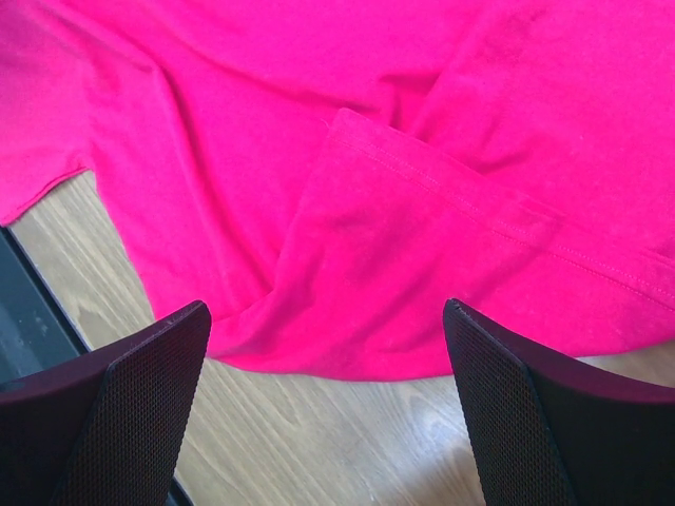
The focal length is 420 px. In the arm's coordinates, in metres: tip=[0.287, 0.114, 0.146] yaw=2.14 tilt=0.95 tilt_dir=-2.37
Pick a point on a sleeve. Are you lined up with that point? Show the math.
Sleeve: at (43, 104)
Spot straight below the gripper: (384, 294)
Gap right in the image ≈ -0.304 m
Gap up in the image ≈ 0.167 m
Image right, in the arm's axes = (cos(yaw), sin(yaw)) = (cos(2.14), sin(2.14)) = (-0.539, 0.842)
Image up, in the arm's axes = (-sin(yaw), cos(yaw)) = (-0.842, -0.539)
Move = gap right · image right + gap up · image up = -0.304 · (-0.539, 0.842) + 0.167 · (-0.842, -0.539) = (0.023, -0.346) m
Target = tip + move = (0.287, 0.114) + (0.023, -0.346) = (0.310, -0.232) m
Distance to move = √(0.023² + (-0.346)²) = 0.347 m
Lined up (within 0.02 m)? 0.347 ≥ 0.02, so no
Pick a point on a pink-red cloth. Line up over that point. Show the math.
Pink-red cloth: at (322, 169)
Spot straight below the gripper: (384, 294)
Gap right in the image ≈ -0.040 m
Gap up in the image ≈ 0.085 m
Image right, in the arm's axes = (cos(yaw), sin(yaw)) = (cos(2.14), sin(2.14)) = (-0.539, 0.842)
Image up, in the arm's axes = (-sin(yaw), cos(yaw)) = (-0.842, -0.539)
Move = gap right · image right + gap up · image up = -0.040 · (-0.539, 0.842) + 0.085 · (-0.842, -0.539) = (-0.050, -0.079) m
Target = tip + move = (0.287, 0.114) + (-0.050, -0.079) = (0.237, 0.035) m
Distance to move = √((-0.050)² + (-0.079)²) = 0.093 m
Already lined up (within 0.02 m)? 0.093 ≥ 0.02, so no
